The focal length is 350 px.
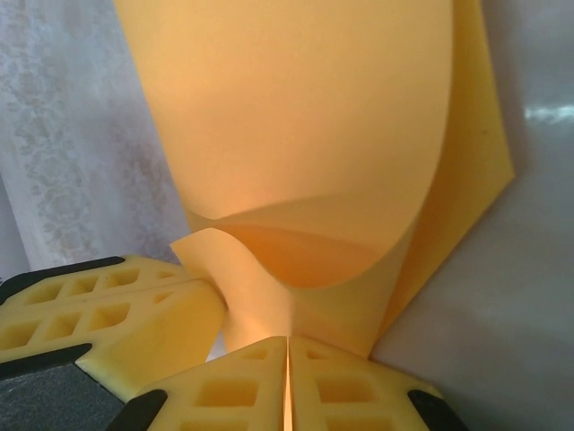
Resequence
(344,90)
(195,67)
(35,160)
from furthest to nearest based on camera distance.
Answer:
(35,160)
(195,67)
(344,90)

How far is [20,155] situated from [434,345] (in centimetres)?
37.7

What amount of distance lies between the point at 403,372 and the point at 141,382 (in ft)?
0.192

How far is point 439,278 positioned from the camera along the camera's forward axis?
5.7 cm

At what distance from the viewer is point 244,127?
81 millimetres

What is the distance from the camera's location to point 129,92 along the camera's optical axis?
0.122 m

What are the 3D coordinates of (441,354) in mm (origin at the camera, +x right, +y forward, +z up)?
(27, 60, -23)

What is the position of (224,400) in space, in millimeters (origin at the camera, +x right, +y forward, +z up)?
(-13, 71, -37)

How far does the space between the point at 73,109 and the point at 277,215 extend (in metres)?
0.147

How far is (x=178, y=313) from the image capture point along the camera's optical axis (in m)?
0.095

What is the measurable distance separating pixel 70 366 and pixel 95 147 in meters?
0.117

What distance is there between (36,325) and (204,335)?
4.4cm

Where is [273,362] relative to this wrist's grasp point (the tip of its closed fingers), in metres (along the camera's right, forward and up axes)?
(-0.003, -0.019, 0.005)

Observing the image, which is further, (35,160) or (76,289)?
(35,160)

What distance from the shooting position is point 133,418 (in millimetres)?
56

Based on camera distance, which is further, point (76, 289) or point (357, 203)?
point (76, 289)

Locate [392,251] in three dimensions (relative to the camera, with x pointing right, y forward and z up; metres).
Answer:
(0.019, 0.064, -0.006)

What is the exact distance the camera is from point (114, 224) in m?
0.173

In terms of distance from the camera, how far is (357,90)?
0.060 metres

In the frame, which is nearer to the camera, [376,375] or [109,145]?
[376,375]

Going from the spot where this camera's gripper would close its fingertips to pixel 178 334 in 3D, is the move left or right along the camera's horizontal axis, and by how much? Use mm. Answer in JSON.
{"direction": "left", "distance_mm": 29}

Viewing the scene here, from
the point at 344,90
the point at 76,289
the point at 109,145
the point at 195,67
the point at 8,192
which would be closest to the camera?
the point at 344,90

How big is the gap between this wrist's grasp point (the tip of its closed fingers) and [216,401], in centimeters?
2.8

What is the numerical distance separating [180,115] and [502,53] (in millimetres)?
80

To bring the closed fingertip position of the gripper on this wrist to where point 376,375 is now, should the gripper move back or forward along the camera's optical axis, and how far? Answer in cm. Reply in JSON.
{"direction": "back", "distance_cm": 2.5}

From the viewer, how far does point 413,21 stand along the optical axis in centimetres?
5.0

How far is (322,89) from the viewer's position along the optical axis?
0.064 meters
